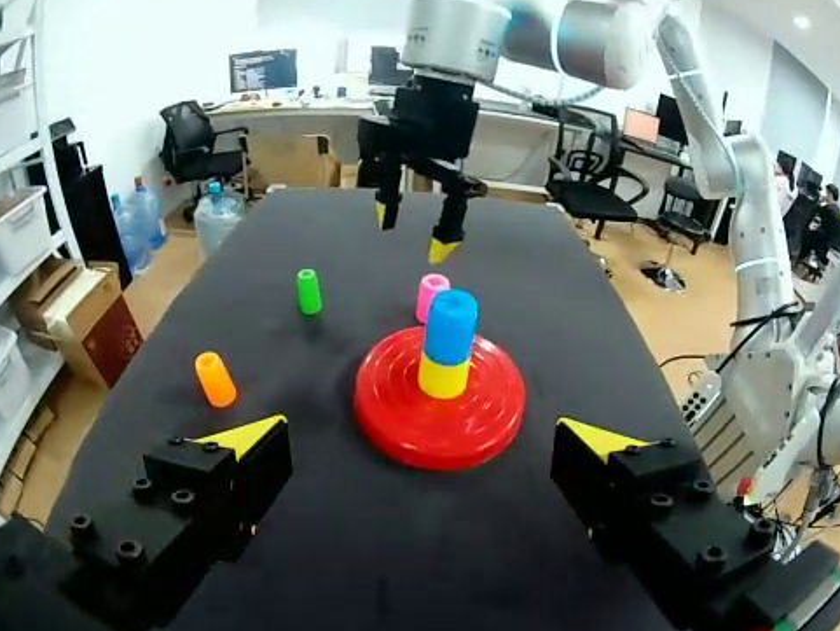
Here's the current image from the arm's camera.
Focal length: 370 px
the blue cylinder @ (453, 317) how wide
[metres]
0.043 m
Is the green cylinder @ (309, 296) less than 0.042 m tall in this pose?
no
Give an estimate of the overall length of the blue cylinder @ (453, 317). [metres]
0.065 m
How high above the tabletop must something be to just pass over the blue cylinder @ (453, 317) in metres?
0.126 m
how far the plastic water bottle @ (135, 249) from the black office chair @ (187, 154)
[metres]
0.795 m
